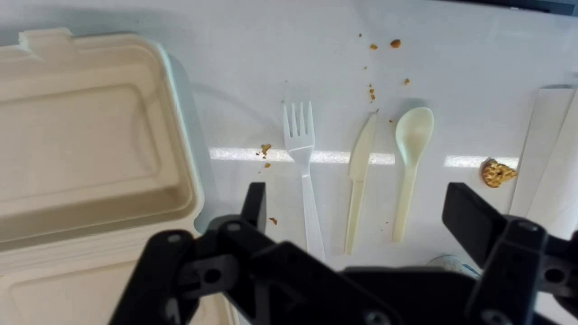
Find the depth of the fork at pixel (x=300, y=144). Round it.
Answer: 29 centimeters
Say the depth of pixel (x=27, y=274). Round it.
Answer: 30 centimeters
Tell me which of pixel (x=71, y=166) and pixel (x=347, y=221) is more distant from the lens.
Answer: pixel (x=347, y=221)
Find the depth of pixel (x=370, y=104). Round it.
Answer: 29 centimeters
Compute the depth of pixel (x=220, y=178) in camera coordinates. Round it.
Answer: 29 centimeters
